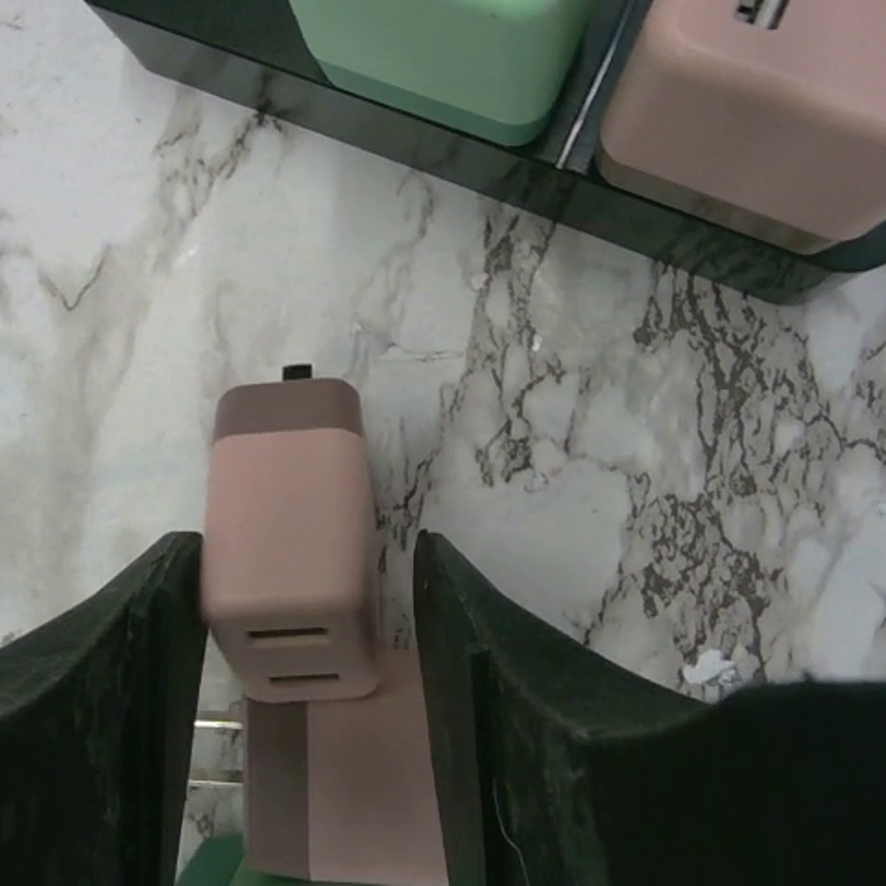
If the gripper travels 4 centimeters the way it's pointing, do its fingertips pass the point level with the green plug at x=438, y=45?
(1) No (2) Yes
(2)
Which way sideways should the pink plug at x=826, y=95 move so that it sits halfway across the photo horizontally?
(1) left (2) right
(1)
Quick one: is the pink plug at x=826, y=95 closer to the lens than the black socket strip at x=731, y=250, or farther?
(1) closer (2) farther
(1)
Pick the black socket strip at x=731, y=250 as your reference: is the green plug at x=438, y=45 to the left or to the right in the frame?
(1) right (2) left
(2)
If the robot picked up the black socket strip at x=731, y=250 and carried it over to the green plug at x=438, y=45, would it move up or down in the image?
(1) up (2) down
(1)
